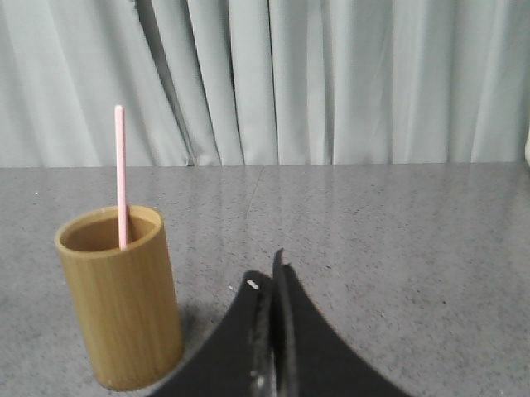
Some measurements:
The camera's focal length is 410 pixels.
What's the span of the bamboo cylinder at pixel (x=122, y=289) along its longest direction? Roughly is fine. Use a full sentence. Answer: The length of the bamboo cylinder at pixel (x=122, y=289) is about 15 centimeters.
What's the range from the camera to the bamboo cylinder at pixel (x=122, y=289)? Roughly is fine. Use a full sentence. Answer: The bamboo cylinder at pixel (x=122, y=289) sits 30 centimeters from the camera.
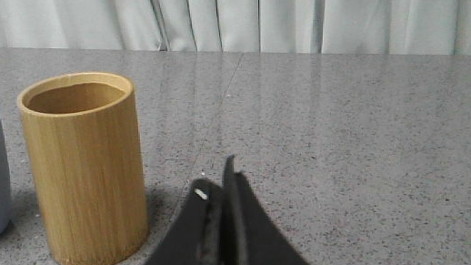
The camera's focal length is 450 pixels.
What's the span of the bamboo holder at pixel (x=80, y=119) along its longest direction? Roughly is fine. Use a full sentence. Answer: The length of the bamboo holder at pixel (x=80, y=119) is about 15 centimeters.
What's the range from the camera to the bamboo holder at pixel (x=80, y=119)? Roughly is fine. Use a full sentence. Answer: The bamboo holder at pixel (x=80, y=119) sits 29 centimeters from the camera.
